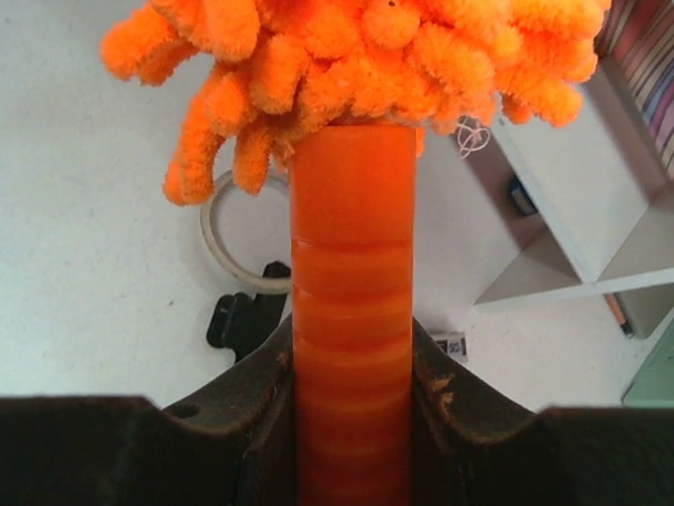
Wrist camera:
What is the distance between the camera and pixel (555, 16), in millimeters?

Roughly 75 millimeters.

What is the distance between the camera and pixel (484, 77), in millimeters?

Roughly 76 millimeters.

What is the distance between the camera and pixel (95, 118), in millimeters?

Roughly 327 millimeters.

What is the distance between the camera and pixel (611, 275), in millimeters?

Roughly 336 millimeters.

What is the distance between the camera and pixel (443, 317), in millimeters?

Roughly 423 millimeters.

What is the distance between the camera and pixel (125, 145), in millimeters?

Roughly 332 millimeters.

